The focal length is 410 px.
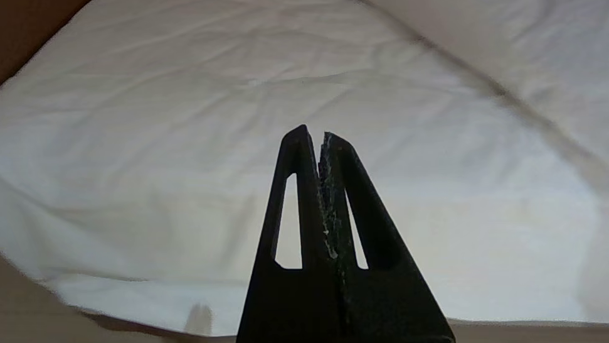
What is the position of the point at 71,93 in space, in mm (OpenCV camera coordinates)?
(-299, -99, 502)

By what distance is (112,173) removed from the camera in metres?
0.45

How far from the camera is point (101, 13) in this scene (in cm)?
67.9

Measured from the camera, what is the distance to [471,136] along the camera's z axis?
46.4 cm

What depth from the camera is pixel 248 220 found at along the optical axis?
0.47 metres

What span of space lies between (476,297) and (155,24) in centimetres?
62.3

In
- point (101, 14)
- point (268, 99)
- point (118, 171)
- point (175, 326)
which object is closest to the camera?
point (118, 171)

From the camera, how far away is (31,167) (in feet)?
1.50

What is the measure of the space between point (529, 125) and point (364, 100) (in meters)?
0.19

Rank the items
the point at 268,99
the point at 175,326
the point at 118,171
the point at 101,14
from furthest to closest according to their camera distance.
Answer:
the point at 101,14
the point at 175,326
the point at 268,99
the point at 118,171

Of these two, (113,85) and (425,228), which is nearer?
(425,228)

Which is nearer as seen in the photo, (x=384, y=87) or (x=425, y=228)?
(x=425, y=228)

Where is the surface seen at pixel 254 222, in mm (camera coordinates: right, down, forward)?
(-58, 58, 467)

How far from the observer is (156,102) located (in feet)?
1.61

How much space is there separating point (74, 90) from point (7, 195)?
0.496ft

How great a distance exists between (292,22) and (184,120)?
0.30 metres

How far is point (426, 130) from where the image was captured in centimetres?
46.6

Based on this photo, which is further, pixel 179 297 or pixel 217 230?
pixel 179 297

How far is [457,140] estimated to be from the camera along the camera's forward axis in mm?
460

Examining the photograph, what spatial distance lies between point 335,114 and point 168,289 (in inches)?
12.93

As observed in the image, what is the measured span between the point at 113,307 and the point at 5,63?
135.4cm

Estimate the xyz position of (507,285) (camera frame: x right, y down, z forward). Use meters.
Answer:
(0.250, 0.141, 0.514)

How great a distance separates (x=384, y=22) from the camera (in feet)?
2.18
